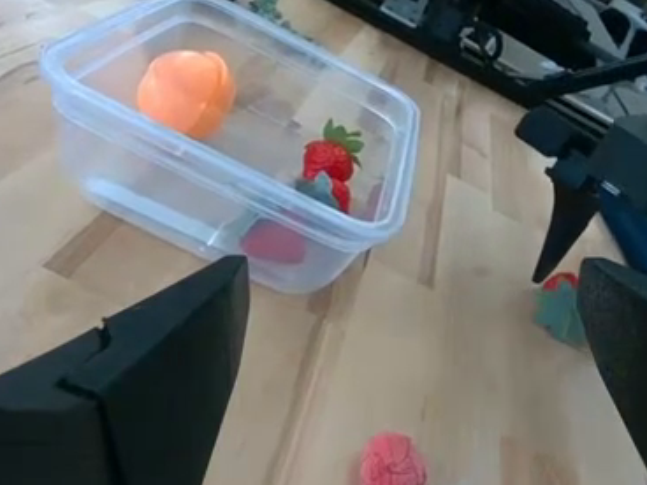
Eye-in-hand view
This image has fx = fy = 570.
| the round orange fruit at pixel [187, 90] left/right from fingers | 10.9 cm left |
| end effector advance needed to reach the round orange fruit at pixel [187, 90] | 21.6 cm |
